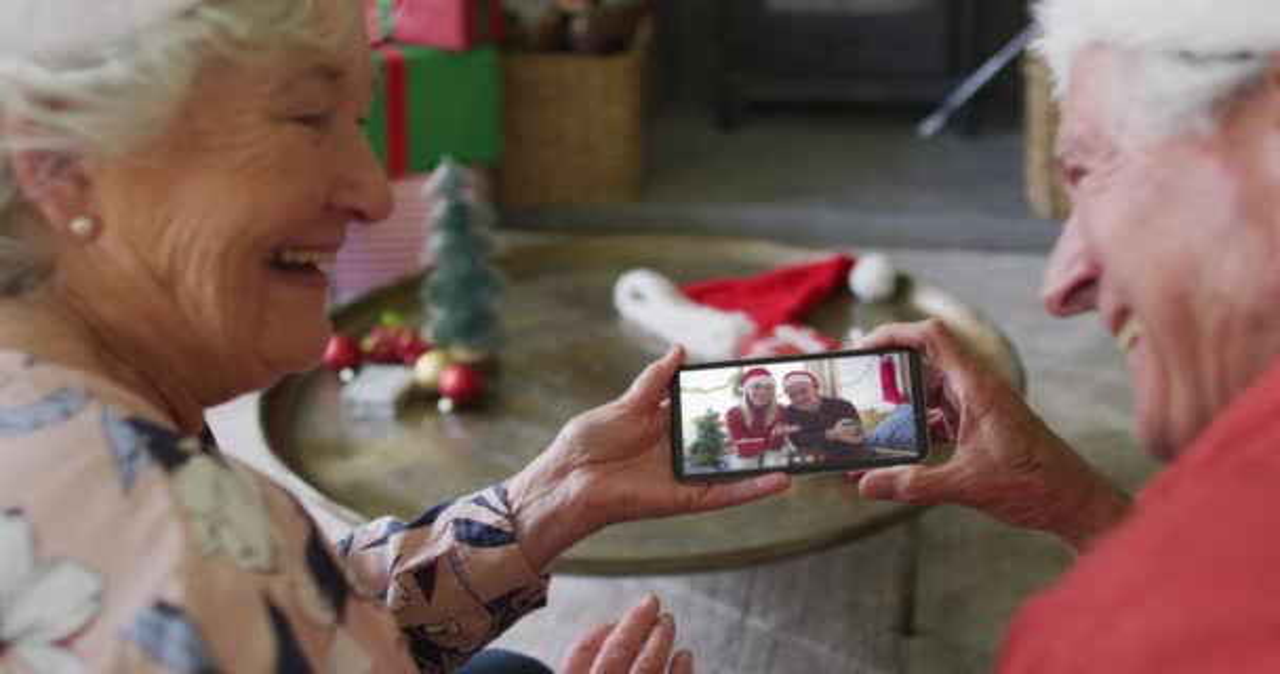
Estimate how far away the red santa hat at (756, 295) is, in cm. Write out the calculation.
Endpoints: (682, 292), (854, 258)
True size ~ 28.3 cm
Size in pixels = sqrt((854 - 682)**2 + (292 - 258)**2) = 175 px
Focal length ~ 1360 px
Distance = focal length * true size / size in pixels = 1360 * 28.3 / 175 = 219.9 cm
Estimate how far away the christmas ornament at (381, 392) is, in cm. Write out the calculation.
Endpoints: (340, 390), (412, 390)
True size ~ 10.0 cm
Size in pixels = 412 - 340 = 72 px
Distance = focal length * true size / size in pixels = 1360 * 10.0 / 72 = 188.9 cm
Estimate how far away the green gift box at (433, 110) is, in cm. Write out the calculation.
Endpoints: (367, 117), (501, 117)
True size ~ 27.2 cm
Size in pixels = 501 - 367 = 134 px
Distance = focal length * true size / size in pixels = 1360 * 27.2 / 134 = 276.1 cm
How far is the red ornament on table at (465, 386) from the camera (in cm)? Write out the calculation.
Endpoints: (437, 385), (486, 385)
True size ~ 6.9 cm
Size in pixels = 486 - 437 = 49 px
Distance = focal length * true size / size in pixels = 1360 * 6.9 / 49 = 191.5 cm
